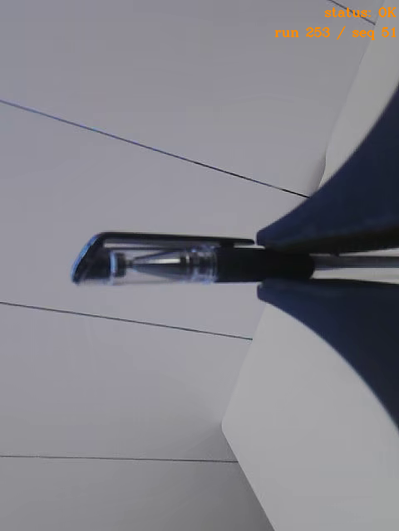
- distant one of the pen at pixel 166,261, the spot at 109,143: spot at 109,143
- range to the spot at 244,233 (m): 0.974
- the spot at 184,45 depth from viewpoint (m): 0.780
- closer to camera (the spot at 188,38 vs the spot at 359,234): spot at 359,234
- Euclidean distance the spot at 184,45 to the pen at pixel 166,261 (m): 0.794
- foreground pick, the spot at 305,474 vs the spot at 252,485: spot at 305,474
